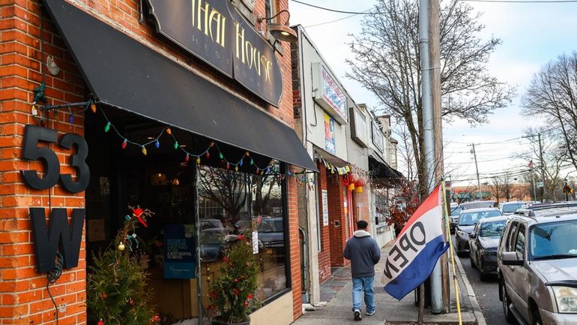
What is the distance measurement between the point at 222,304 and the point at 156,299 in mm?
1948

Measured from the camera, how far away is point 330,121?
12203 mm

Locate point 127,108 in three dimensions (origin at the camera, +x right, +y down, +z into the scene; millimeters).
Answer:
(-1156, -388, 3418)

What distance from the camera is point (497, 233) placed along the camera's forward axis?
44.7ft

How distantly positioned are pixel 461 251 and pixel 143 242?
1446 centimetres

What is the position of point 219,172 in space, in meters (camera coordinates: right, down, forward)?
(-0.97, 0.14, 6.63)

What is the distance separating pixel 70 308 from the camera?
10.9 feet

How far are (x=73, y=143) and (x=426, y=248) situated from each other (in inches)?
176

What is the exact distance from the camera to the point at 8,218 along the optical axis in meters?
2.96

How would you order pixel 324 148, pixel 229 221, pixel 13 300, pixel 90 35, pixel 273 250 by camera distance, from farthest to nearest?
pixel 324 148 → pixel 273 250 → pixel 229 221 → pixel 90 35 → pixel 13 300

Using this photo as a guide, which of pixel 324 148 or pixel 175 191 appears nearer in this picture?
pixel 175 191

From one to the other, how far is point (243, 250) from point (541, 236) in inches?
165

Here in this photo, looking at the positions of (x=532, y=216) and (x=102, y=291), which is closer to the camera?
(x=102, y=291)

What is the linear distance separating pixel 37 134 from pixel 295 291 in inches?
241

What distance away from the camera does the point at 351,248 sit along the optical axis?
29.0ft

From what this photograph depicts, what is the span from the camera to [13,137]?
3.00 metres

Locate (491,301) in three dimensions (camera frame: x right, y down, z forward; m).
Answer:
(4.29, 2.94, 10.06)

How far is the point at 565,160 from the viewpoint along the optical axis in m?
42.8

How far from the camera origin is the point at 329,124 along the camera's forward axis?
12.1 meters

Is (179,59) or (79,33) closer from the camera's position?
(79,33)

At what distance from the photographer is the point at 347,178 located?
1466cm

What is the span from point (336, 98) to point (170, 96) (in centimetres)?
859

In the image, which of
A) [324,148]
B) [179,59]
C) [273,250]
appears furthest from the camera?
[324,148]
